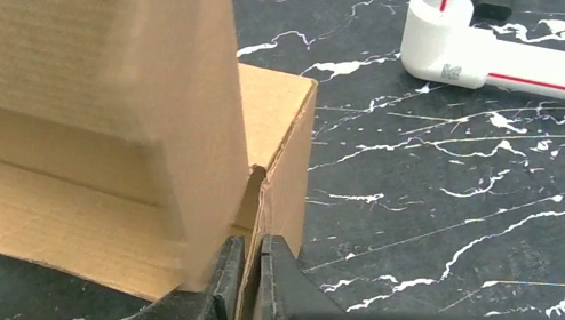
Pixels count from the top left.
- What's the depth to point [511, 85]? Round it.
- 28 centimetres.
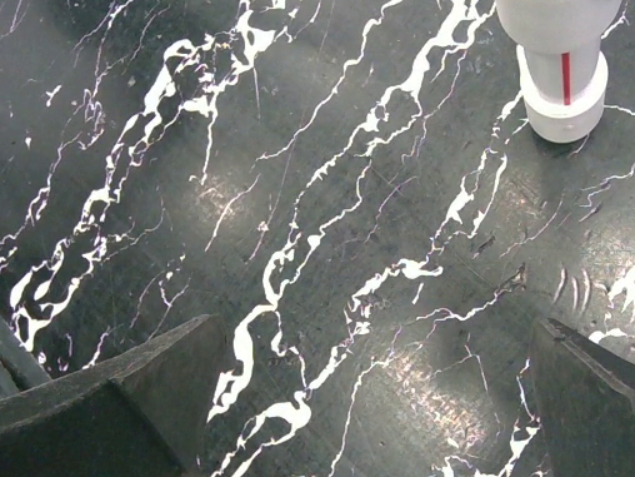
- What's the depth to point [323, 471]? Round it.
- 28 centimetres.
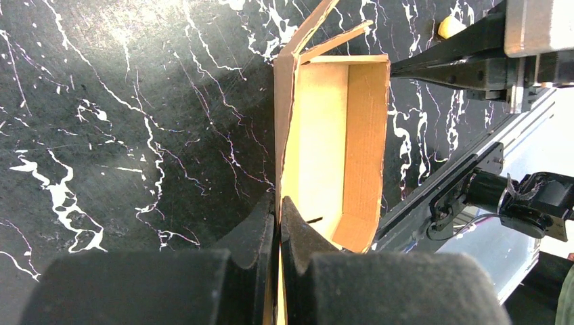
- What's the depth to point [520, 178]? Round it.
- 63 centimetres.
